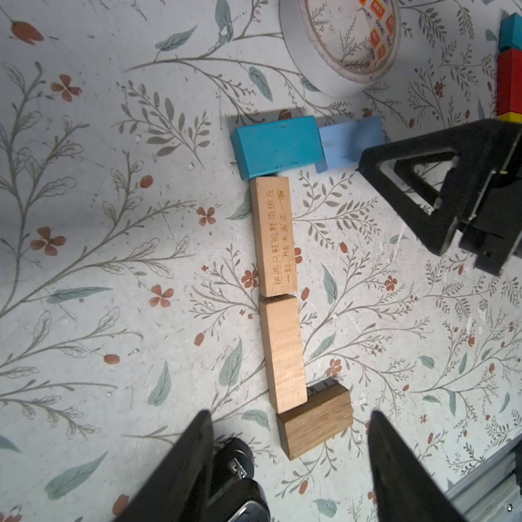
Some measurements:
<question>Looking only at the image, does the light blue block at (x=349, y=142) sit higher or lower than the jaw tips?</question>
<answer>higher</answer>
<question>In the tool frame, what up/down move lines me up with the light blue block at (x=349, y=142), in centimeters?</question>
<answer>6.3 centimeters up</answer>
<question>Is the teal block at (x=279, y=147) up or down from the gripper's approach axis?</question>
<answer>up</answer>
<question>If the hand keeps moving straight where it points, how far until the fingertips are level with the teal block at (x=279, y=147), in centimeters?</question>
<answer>14.0 centimeters</answer>
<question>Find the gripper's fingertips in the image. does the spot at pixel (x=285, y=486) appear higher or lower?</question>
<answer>lower</answer>
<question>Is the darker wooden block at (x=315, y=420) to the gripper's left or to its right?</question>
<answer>right</answer>
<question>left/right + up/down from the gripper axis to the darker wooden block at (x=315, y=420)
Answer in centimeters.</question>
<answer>2.0 centimeters right, then 11.0 centimeters down</answer>
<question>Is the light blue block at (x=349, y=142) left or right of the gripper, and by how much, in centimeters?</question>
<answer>4.4 centimeters right</answer>
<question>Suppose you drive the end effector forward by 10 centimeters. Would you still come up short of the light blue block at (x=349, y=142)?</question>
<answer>yep</answer>
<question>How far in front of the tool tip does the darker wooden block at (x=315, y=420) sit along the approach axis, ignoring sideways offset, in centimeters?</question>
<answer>8.2 centimeters</answer>
